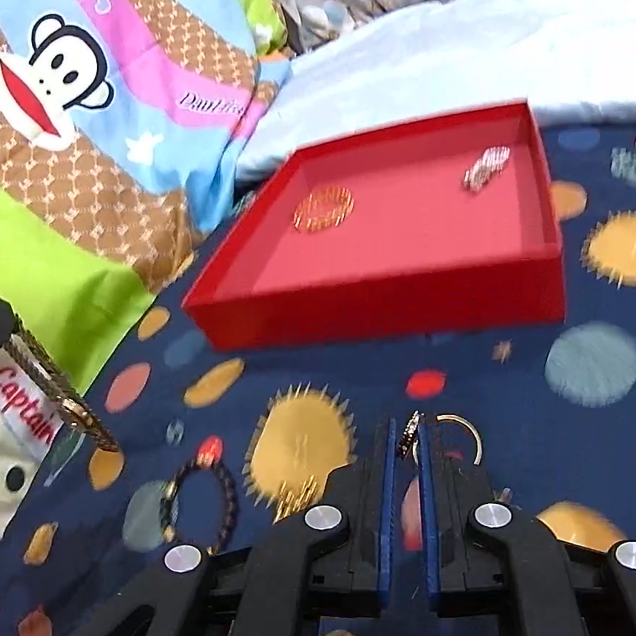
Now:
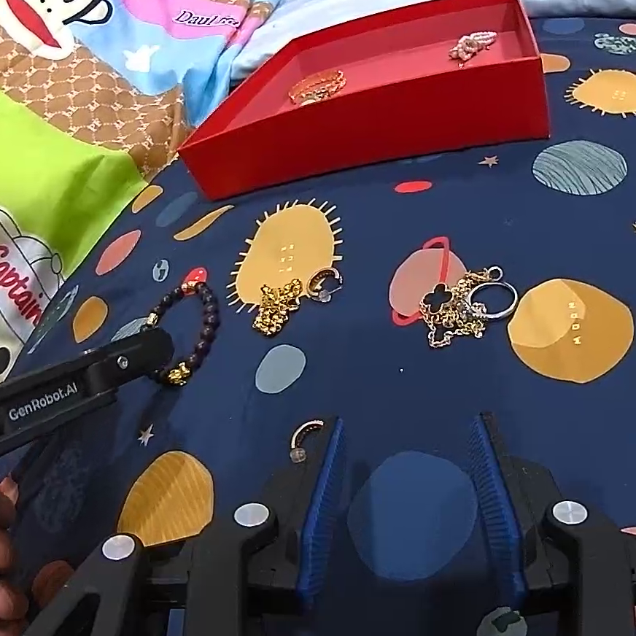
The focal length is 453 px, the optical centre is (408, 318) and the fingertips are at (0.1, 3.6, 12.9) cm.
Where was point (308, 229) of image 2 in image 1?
[322, 425]
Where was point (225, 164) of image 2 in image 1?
[234, 321]
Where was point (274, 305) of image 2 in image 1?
[292, 506]
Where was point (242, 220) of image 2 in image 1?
[255, 391]
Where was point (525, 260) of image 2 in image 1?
[535, 481]
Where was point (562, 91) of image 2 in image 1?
[579, 246]
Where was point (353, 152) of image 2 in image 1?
[365, 327]
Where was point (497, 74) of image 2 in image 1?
[512, 268]
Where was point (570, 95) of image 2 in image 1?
[587, 253]
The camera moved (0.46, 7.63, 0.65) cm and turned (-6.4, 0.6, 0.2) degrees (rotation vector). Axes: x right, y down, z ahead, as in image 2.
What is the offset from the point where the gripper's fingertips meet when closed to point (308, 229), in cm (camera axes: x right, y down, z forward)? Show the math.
Match in image 1: (322, 425)
Lens distortion: small
Corrected for the turn = (322, 425) rotated by (6.4, -0.6, -0.2) degrees = (319, 373)
Disparity in y = 373 − 229 = 144 px
Pixels from centre = 373 − 318 = 55 px
Depth = (focal length × move down − pixels from centre × move ahead) / disparity = (453 × 7.63 − 55 × 0.65) / 144 = (3456.39 − 35.75) / 144 = 3420.64 / 144 = 23.8 cm
Right of the camera ≈ -5.4 cm
Down from the camera ≈ -4.8 cm
Offset = (right, down, depth) − fingertips = (-5.4, -4.8, 23.8) − (0.1, 3.6, 12.9) = (-5.5, -8.4, 10.9) cm
Would the fingertips close on that exact spot? no
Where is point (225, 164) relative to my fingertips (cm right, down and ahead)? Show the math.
Match in image 1: (234, 321)
Lens distortion: too large to triangulate
Estimated depth ≈ 27.3 cm
Right of the camera ≈ -12.2 cm
Down from the camera ≈ -10.3 cm
Offset = (right, down, depth) − fingertips = (-12.2, -10.3, 27.3) − (0.1, 3.6, 12.9) = (-12.3, -13.9, 14.4) cm
Would the fingertips close on that exact spot? no
